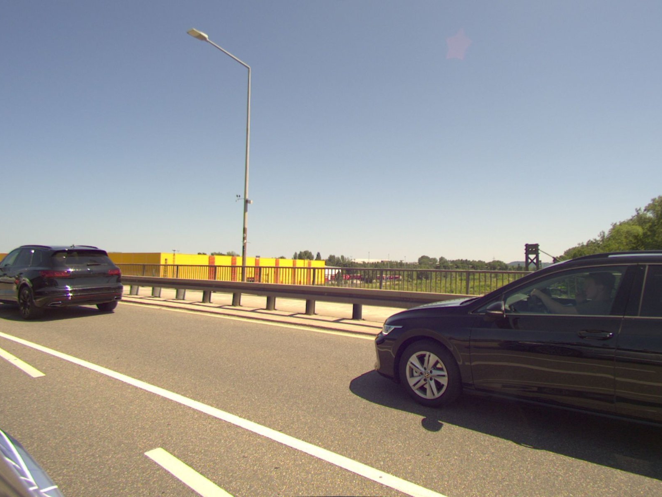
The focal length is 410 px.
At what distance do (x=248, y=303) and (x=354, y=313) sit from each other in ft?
12.5

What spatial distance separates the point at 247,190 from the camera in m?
15.6

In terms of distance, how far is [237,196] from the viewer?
15771 mm

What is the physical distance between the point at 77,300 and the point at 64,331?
1.12m

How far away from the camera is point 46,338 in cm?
747

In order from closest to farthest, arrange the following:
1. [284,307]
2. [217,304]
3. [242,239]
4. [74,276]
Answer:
1. [74,276]
2. [284,307]
3. [217,304]
4. [242,239]

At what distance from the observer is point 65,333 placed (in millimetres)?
8062

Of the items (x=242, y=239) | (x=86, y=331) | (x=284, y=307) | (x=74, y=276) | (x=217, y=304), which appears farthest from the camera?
(x=242, y=239)

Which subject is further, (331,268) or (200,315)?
(331,268)

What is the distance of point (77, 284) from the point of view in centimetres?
918

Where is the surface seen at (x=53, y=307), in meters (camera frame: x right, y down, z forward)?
(-5.93, 1.23, 9.00)

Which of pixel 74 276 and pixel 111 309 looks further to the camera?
pixel 111 309

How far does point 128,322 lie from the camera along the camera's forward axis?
9.42 m

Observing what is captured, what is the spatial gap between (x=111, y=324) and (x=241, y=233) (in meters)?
6.64

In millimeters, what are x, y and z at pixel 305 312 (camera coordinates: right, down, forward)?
(-602, 1474, 9910)

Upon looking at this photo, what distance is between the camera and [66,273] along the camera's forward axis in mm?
9067

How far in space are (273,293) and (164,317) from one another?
2.68m

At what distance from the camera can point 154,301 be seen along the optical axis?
41.7 ft

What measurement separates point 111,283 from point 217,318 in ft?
8.65

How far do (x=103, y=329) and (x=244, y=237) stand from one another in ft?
24.9

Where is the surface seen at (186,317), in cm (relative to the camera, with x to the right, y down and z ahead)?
(-343, 159, 991)

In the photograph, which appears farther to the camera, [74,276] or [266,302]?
[266,302]

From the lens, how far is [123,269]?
990 centimetres
